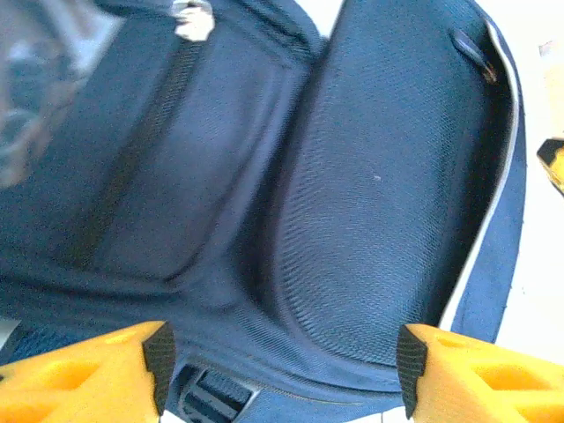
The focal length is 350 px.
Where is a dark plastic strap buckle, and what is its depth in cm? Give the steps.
Location: (212, 397)
Opposite edges: (180, 393), (253, 400)
Size in the image = √((253 - 180)² + (400 - 393)²) = 73 px
Physical size ≈ 3.5 cm
Depth = focal length · physical size / size in the image = 350 · 3.5 / 73 = 16.8 cm
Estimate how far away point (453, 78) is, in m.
0.228
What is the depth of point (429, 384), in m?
0.076
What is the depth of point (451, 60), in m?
0.228
